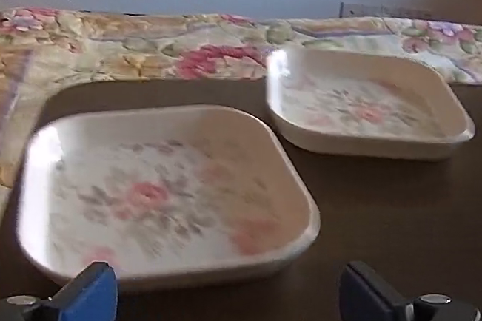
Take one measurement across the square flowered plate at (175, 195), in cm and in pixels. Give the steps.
Actual size ≈ 15.0 cm
Edges: (19, 208), (305, 188)
Apparent size = √((305 − 19)² + (208 − 188)²) = 287 px
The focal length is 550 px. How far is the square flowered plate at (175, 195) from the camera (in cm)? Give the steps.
Distance from the camera = focal length × actual size / apparent size = 550 × 15.0 / 287 = 28.7 cm
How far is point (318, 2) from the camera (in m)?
2.126
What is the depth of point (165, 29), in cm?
131.2
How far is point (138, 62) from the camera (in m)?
1.128
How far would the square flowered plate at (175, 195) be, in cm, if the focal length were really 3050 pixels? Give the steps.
Distance from the camera = focal length × actual size / apparent size = 3050 × 15.0 / 287 = 159.4 cm
